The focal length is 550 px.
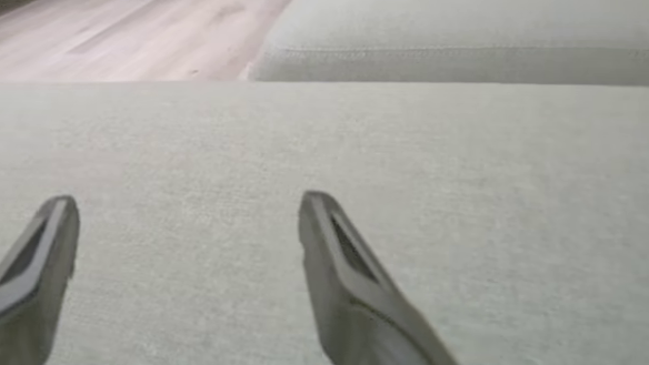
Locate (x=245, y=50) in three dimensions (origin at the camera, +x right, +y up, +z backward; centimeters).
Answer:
(-24.9, 42.3, -173.5)

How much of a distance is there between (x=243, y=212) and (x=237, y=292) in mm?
58

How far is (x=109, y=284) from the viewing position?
0.250 m

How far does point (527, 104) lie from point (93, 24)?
214.1 cm

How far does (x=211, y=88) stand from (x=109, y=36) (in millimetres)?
1735

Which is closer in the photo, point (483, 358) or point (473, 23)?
point (483, 358)

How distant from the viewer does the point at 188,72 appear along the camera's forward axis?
1.583 metres

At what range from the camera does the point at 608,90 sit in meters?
0.436

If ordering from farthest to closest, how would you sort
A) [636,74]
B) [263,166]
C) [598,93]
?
[636,74]
[598,93]
[263,166]

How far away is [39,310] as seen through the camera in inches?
2.95

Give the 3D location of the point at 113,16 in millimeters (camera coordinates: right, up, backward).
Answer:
(-907, 737, -2251)

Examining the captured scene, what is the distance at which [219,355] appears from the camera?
22.0cm

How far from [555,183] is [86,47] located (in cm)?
190.8

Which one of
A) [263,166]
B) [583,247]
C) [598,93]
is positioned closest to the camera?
[583,247]

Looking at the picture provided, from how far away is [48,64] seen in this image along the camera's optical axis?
5.729 feet

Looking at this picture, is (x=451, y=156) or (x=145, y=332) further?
(x=451, y=156)

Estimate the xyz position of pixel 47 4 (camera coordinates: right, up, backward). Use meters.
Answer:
(-1.411, 0.929, -2.570)

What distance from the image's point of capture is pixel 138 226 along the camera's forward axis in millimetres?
285

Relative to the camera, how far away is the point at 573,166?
12.95 inches

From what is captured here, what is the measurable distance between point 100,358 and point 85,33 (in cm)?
212.2

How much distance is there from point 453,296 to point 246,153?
0.159 metres

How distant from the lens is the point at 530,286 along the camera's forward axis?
251 mm

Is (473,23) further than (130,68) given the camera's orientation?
No
